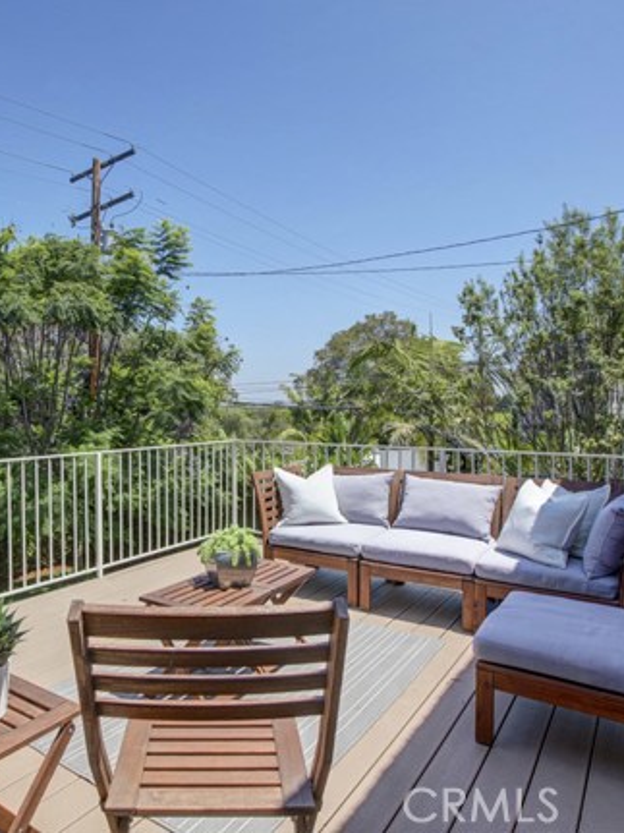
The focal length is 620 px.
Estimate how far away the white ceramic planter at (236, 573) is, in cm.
322.3
